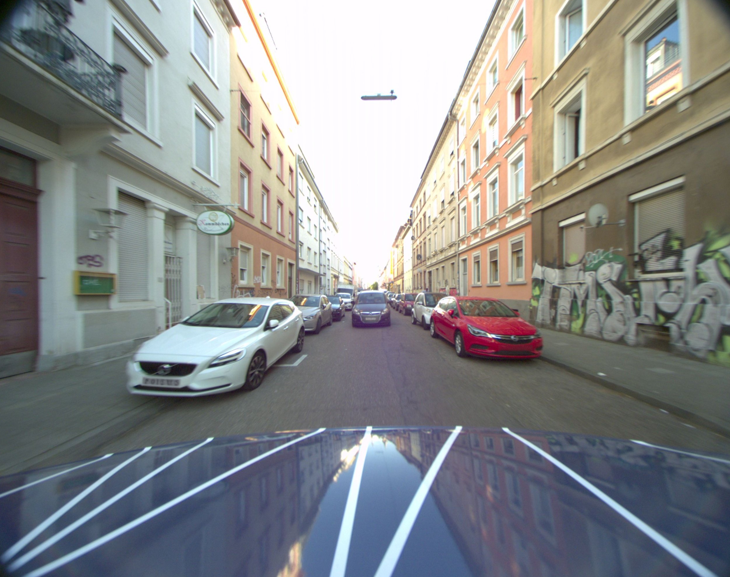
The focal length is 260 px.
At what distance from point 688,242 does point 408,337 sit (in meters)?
7.05

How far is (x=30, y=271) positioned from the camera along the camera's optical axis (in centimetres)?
476

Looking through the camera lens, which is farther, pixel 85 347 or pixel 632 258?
pixel 632 258

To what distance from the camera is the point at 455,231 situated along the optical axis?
65.3 ft

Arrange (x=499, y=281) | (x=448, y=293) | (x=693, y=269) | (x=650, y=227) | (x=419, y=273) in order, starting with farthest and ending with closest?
(x=419, y=273), (x=448, y=293), (x=499, y=281), (x=650, y=227), (x=693, y=269)

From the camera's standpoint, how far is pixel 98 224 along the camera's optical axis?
17.6ft

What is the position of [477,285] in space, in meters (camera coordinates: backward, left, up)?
(-16.06, -6.88, 0.20)

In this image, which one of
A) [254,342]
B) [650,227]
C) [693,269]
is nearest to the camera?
[254,342]

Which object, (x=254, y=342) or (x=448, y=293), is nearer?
(x=254, y=342)

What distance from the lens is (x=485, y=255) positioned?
14514mm

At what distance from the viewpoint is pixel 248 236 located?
1218 centimetres

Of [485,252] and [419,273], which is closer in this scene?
[485,252]

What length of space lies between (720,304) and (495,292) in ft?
28.6

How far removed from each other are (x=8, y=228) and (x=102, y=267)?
4.38 feet

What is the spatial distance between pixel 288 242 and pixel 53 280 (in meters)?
13.4

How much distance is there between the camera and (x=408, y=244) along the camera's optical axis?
4560cm

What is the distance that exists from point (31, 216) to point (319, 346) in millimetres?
6444

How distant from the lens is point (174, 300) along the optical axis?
8165 millimetres

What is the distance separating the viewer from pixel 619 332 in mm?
6506

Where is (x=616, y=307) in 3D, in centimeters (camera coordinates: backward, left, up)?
(-662, -640, -48)

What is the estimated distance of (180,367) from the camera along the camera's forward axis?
360cm

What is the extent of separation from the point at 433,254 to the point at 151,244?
74.2 feet

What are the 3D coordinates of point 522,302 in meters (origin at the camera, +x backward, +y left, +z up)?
(-10.81, -6.52, -0.58)
